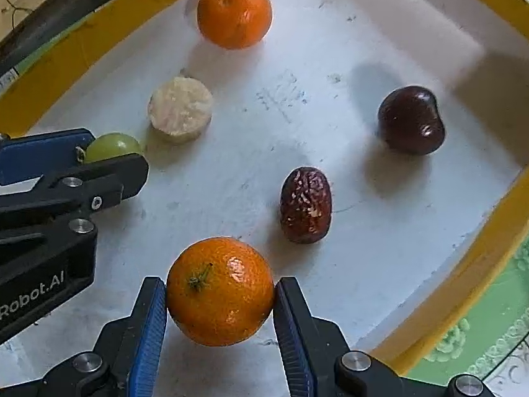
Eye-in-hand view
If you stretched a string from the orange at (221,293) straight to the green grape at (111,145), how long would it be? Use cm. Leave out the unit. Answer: 9.0
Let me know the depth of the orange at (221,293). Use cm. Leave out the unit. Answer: 10.9
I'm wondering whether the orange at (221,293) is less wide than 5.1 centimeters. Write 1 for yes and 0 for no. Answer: 1
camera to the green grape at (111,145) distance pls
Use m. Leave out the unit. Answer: 0.166
